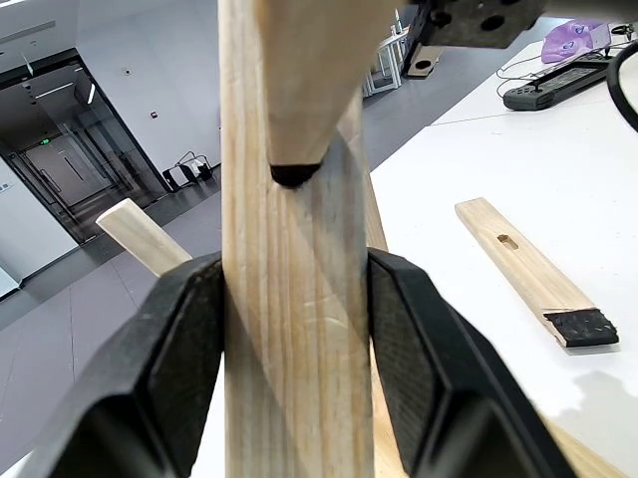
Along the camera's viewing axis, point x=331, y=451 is 0.08 m out.
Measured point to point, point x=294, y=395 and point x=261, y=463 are 0.02 m apart.
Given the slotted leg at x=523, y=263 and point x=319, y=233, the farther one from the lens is the slotted leg at x=523, y=263.
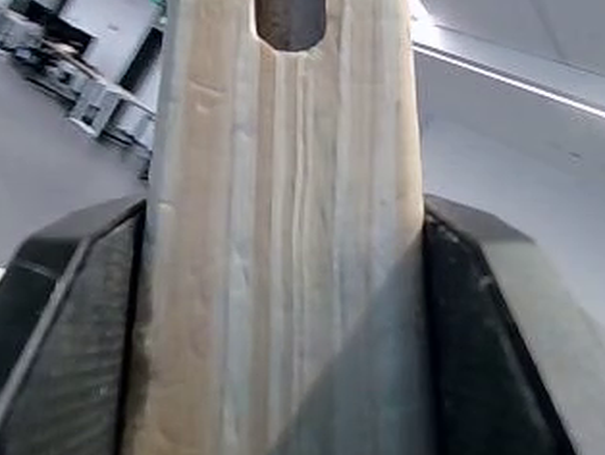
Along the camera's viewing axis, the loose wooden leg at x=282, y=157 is 0.09 m out.
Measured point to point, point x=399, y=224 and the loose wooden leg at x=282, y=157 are 0.02 m apart.
